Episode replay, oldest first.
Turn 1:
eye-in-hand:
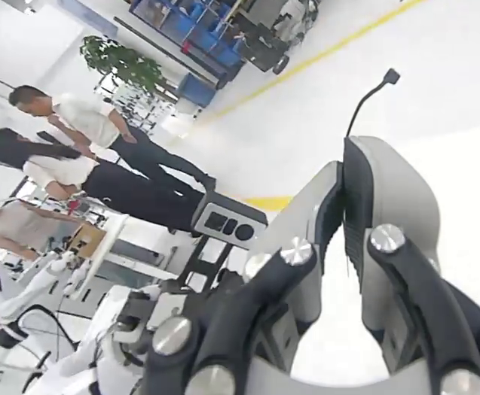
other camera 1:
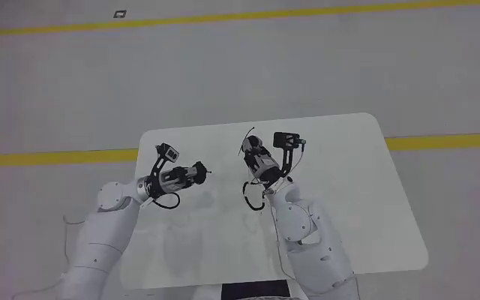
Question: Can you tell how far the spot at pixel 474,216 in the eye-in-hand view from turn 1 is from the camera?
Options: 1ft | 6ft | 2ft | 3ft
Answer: 1ft

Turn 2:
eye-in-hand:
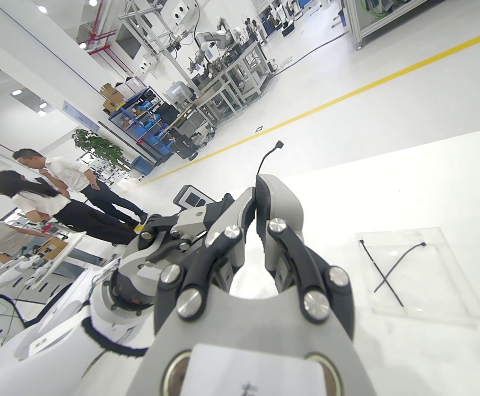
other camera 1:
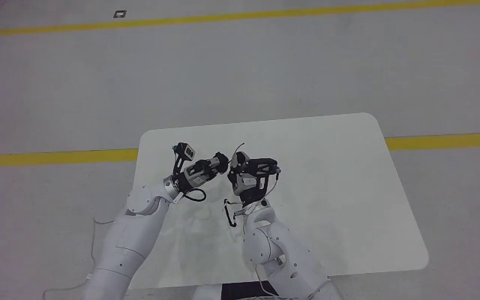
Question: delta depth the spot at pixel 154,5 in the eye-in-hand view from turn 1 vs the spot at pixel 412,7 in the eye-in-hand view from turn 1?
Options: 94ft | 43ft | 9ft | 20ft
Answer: 9ft

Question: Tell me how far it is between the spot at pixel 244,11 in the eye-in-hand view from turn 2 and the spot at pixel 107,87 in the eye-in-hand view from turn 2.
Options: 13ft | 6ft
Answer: 13ft

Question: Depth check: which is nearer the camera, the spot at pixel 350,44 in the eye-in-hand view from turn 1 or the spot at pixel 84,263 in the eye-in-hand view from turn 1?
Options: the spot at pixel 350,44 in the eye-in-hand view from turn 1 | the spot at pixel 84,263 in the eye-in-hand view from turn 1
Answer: the spot at pixel 350,44 in the eye-in-hand view from turn 1

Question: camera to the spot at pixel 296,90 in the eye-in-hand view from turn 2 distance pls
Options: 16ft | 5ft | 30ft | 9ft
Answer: 9ft

